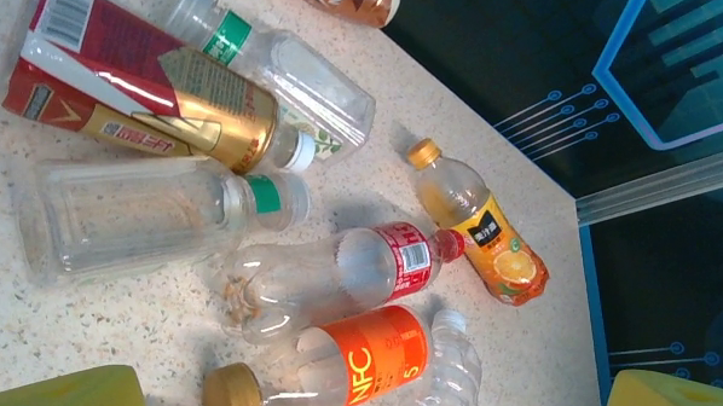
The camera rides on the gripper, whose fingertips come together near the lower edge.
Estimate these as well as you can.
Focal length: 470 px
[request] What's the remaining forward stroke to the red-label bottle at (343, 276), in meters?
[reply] 0.206 m
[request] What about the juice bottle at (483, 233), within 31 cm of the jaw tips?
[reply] No
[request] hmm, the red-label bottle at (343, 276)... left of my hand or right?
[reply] Left
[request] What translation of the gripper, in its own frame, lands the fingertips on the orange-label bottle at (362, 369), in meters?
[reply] Left by 0.008 m / down by 0.147 m / forward by 0.155 m
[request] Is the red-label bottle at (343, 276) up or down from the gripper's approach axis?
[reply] Down
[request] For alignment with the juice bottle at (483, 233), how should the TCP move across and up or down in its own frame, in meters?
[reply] Right by 0.108 m / down by 0.153 m
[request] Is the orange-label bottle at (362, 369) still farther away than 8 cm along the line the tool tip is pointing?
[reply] Yes
